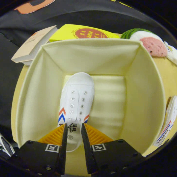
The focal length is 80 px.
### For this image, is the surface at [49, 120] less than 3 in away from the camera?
no

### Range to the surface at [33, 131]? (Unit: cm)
10.0 cm

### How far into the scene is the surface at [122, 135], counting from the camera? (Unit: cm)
16.3 cm

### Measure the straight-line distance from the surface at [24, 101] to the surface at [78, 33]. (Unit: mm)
292 mm

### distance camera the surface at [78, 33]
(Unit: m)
0.220 m

